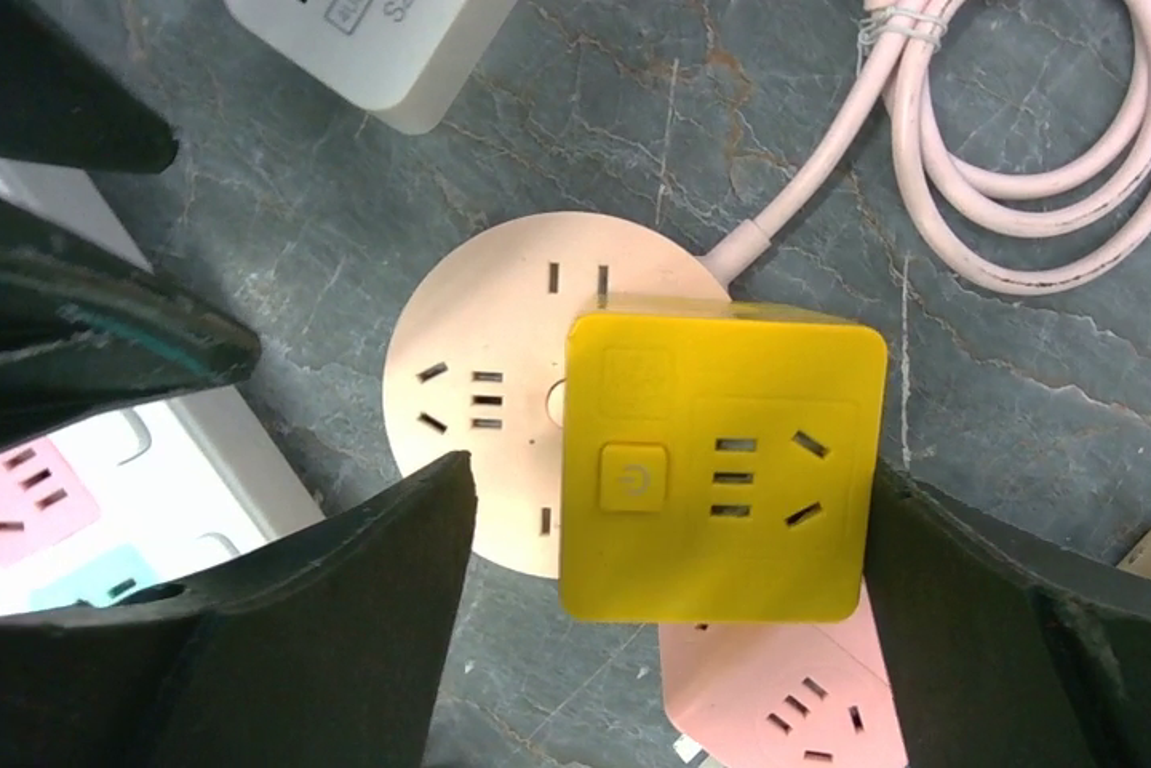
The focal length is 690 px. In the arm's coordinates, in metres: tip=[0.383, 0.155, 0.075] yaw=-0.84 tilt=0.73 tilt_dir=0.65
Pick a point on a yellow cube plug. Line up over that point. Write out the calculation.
Yellow cube plug: pixel (721, 392)
Where the gripper would land: (662, 464)
Offset right in the picture ~ 0.010 m
Offset up in the picture ~ 0.020 m
Picture right, in the arm's axes = (cos(yaw), sin(yaw)) = (cos(-0.84), sin(-0.84)) = (0.667, -0.745)
Picture up, in the arm's axes = (-sin(yaw), cos(yaw)) = (0.745, 0.667)
Move = offset right * picture right + offset up * picture up = 0.010 * (0.667, -0.745) + 0.020 * (0.745, 0.667) = (0.022, 0.006) m
New position = tip + move = (0.383, 0.155) + (0.022, 0.006) = (0.405, 0.161) m
Distance to move = sqrt(0.022**2 + 0.006**2) = 0.023 m
Already lined up (within 0.02 m)? 0.023 >= 0.02, so no
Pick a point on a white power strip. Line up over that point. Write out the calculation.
White power strip: pixel (176, 463)
Where the gripper would land: (662, 464)
Offset right in the picture ~ -0.126 m
Offset up in the picture ~ -0.008 m
Picture right, in the arm's axes = (cos(yaw), sin(yaw)) = (cos(-0.84), sin(-0.84)) = (0.667, -0.745)
Picture up, in the arm's axes = (-sin(yaw), cos(yaw)) = (0.745, 0.667)
Move = offset right * picture right + offset up * picture up = -0.126 * (0.667, -0.745) + (-0.008) * (0.745, 0.667) = (-0.090, 0.089) m
New position = tip + move = (0.383, 0.155) + (-0.090, 0.089) = (0.293, 0.244) m
Distance to move = sqrt((-0.090)**2 + 0.089**2) = 0.127 m
Already lined up (within 0.02 m)? 0.127 >= 0.02, so no
